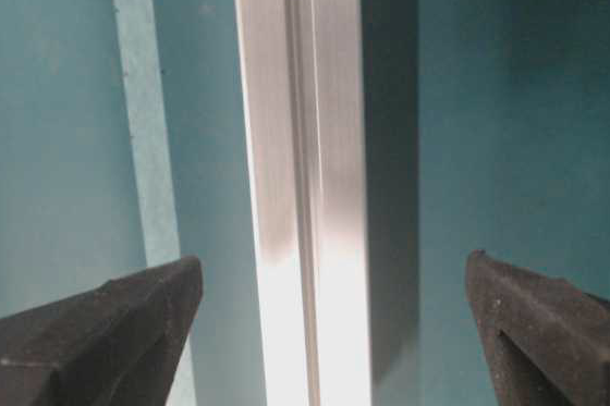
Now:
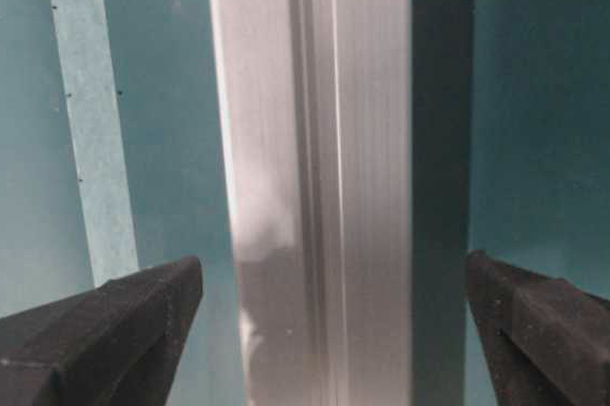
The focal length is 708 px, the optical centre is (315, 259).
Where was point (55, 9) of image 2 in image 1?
[117, 12]
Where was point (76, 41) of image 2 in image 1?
[132, 35]
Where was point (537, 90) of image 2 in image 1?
[469, 71]
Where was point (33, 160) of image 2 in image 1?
[97, 123]
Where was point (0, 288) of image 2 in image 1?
[70, 221]
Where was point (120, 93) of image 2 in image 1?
[163, 72]
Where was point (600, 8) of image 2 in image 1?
[513, 10]
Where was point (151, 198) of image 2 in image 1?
[185, 152]
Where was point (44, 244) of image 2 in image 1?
[103, 187]
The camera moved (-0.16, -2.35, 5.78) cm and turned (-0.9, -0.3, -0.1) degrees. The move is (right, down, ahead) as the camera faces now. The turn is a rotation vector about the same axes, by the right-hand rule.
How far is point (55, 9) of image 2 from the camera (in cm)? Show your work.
In image 1: (117, 12)
Lens distortion: small
With the camera's turn undone = (117, 12) rotated by (0.9, 0.3, 0.1) degrees = (120, -1)
Disparity in x = 120 - 55 = 65 px
Pixels from centre = 120 - 315 = -195 px
Depth = (focal length * move right - pixels from centre * move ahead) / disparity = (708 * (-0.16) - (-195) * 5.78) / 65 = (-113.28 - (-1127.1)) / 65 = 1013.82 / 65 = 15.6 cm
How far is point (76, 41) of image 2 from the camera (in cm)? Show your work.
In image 1: (132, 35)
Lens distortion: small
With the camera's turn undone = (132, 35) rotated by (0.9, 0.3, 0.1) degrees = (135, 23)
Disparity in x = 135 - 76 = 59 px
Pixels from centre = 135 - 315 = -180 px
Depth = (focal length * move right - pixels from centre * move ahead) / disparity = (708 * (-0.16) - (-180) * 5.78) / 59 = (-113.28 - (-1040.4)) / 59 = 927.12 / 59 = 15.7 cm
